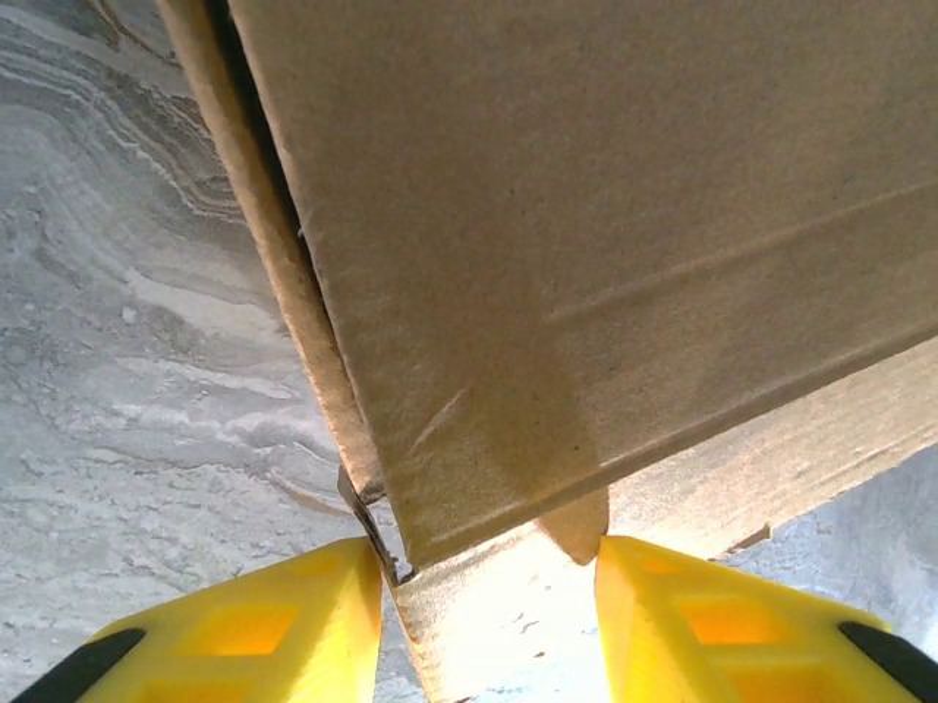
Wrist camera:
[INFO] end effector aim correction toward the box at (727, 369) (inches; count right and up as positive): (1.6, 1.1)
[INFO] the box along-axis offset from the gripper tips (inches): 0.6
